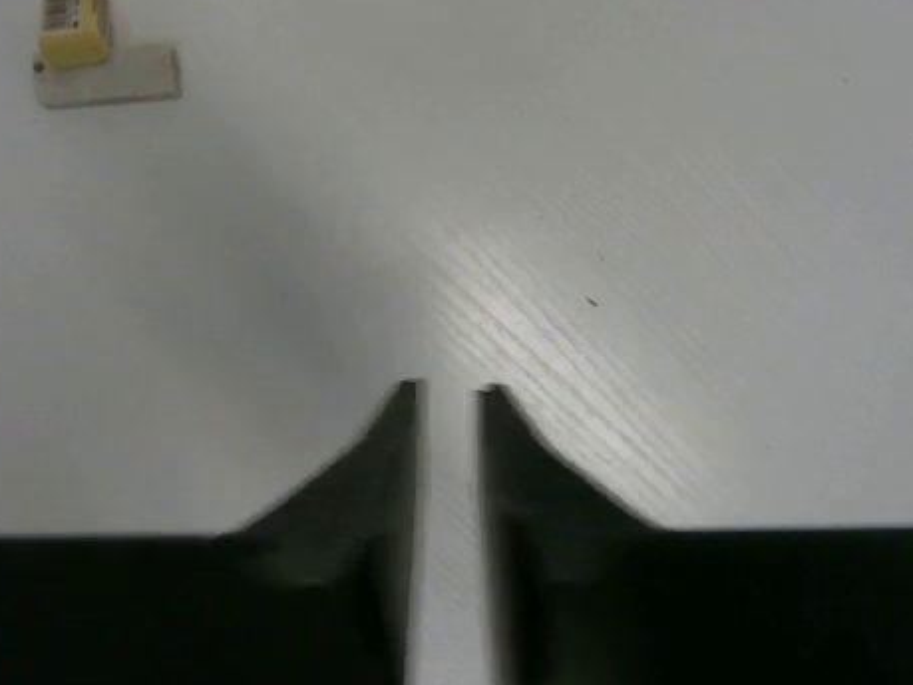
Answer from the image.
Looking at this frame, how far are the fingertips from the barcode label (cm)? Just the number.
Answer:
24.2
